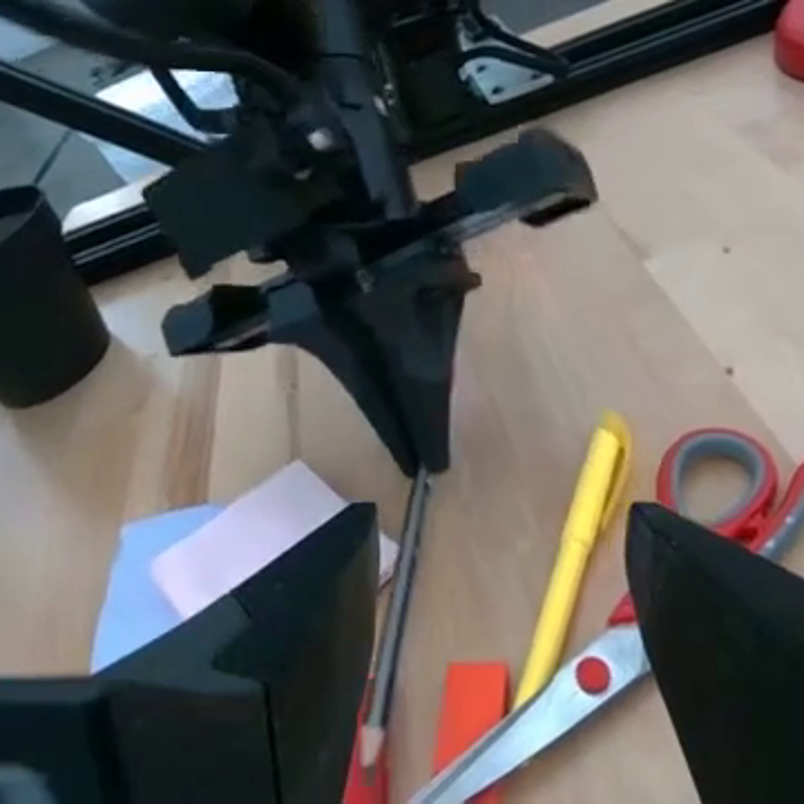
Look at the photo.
- estimated depth of the scissors: 9.2 in
- the scissors left-right relation to gripper: right
